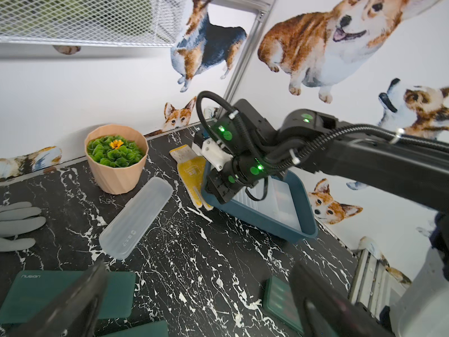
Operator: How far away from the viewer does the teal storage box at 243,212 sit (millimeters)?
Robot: 503
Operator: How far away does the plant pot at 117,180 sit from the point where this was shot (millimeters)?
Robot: 427
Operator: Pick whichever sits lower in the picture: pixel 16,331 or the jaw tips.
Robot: pixel 16,331
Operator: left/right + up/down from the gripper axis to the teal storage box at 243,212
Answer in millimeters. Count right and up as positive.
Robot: [114, -246]
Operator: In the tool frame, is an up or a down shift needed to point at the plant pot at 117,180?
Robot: down
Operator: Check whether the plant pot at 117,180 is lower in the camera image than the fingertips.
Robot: no
